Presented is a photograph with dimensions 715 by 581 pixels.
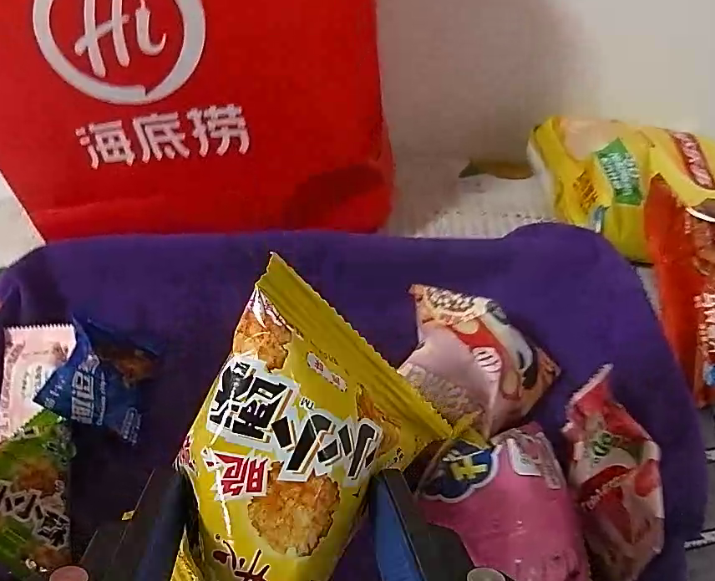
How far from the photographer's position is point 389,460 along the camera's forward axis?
11.2cm

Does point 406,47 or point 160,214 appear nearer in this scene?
point 160,214

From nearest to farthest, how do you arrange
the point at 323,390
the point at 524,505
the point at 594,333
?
the point at 323,390 < the point at 524,505 < the point at 594,333

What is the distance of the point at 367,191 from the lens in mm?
269

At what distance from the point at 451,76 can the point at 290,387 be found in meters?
0.300

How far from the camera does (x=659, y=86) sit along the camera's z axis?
32.4 cm

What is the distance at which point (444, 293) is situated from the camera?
0.214 metres

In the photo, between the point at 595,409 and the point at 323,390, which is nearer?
the point at 323,390

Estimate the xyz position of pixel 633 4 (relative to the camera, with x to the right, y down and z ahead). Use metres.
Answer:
(0.199, -0.202, 0.282)

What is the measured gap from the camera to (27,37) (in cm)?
18.5

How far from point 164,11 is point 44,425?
0.190m

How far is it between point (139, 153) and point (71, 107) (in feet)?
0.146

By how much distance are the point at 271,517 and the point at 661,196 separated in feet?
0.842

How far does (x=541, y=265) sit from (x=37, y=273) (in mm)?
274

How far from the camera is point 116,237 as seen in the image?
0.866 ft

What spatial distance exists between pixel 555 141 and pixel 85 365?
11.65 inches

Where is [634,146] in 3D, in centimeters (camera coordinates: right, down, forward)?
(17.0, -9.0, 27.3)

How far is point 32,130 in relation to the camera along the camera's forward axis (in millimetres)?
229

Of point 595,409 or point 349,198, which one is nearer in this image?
point 595,409

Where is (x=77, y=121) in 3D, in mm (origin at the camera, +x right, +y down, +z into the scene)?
(-139, -91, 226)

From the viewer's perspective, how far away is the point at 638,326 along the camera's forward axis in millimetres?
207

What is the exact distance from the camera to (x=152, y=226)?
0.278 m

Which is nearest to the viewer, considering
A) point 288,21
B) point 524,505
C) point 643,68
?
point 524,505
